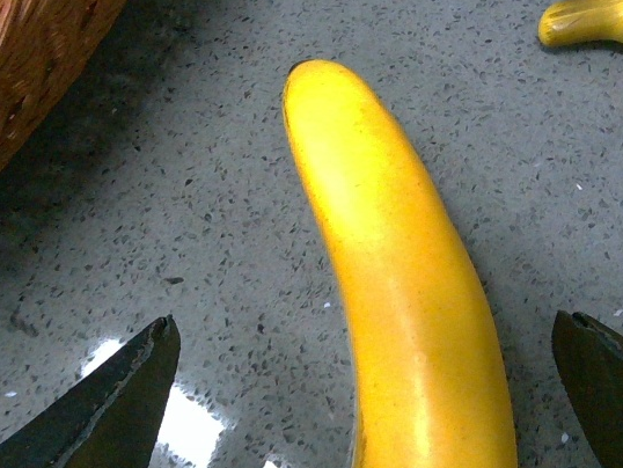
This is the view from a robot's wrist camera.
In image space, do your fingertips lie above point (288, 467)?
Yes.
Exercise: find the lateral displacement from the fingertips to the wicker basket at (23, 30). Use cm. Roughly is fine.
Close to 9 cm left.
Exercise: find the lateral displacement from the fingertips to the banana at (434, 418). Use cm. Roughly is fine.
Close to 2 cm right.
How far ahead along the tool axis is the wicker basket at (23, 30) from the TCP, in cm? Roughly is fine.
I'd say 7 cm.
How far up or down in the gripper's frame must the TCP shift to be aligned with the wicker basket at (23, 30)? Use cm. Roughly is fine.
Shift 5 cm up.
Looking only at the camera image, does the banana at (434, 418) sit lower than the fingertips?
Yes.
